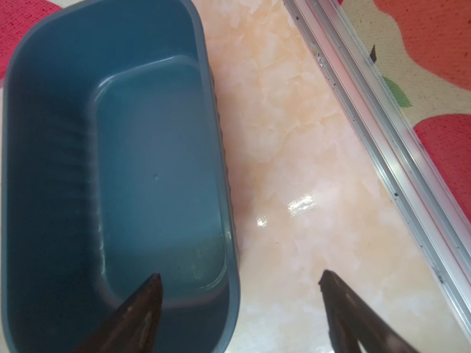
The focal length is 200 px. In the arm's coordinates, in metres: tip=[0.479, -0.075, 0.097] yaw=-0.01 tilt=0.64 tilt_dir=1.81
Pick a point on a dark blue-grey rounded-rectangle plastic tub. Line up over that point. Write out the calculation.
Dark blue-grey rounded-rectangle plastic tub: pixel (117, 205)
Spot straight below the gripper: (244, 272)
Error right in the picture ≈ -0.134 m
Error up in the picture ≈ 0.034 m
Picture right, in the arm's axes = (cos(yaw), sin(yaw)) = (cos(-0.01), sin(-0.01)) = (1.000, -0.010)
Picture up, in the arm's axes = (-sin(yaw), cos(yaw)) = (0.010, 1.000)
Move = error right × picture right + error up × picture up = -0.134 × (1.000, -0.010) + 0.034 × (0.010, 1.000) = (-0.134, 0.035) m
New position = tip + move = (0.479, -0.075) + (-0.134, 0.035) = (0.345, -0.040) m
Distance to move = √((-0.134)² + 0.035²) = 0.138 m
Lined up before the move (within 0.02 m)? 0.138 ≥ 0.02, so no
